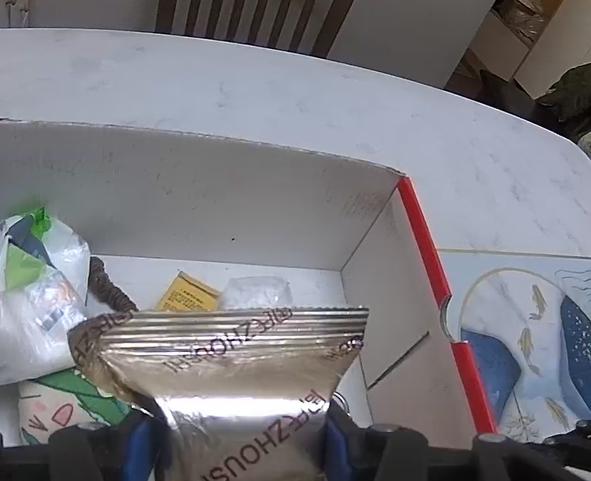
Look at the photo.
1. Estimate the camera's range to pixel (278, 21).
43.2 inches or so.
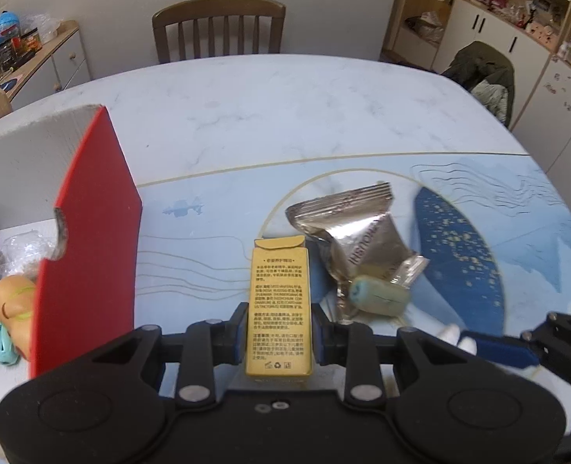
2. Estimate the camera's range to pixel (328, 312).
7.9 inches or so.
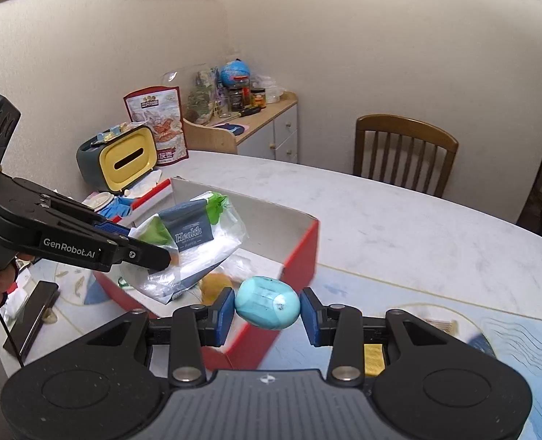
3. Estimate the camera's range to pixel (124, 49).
24.8 inches or so.
